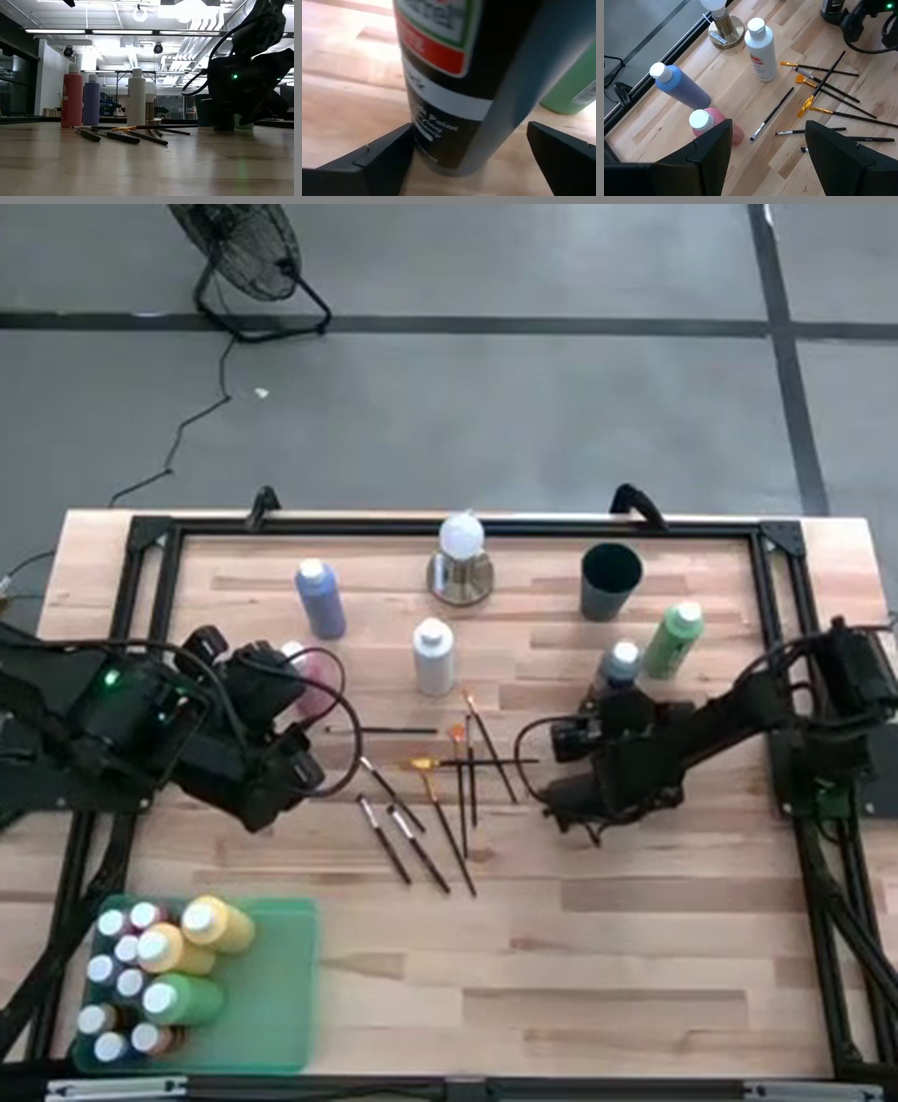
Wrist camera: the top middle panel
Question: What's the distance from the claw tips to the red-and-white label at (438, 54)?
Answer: 2.9 inches

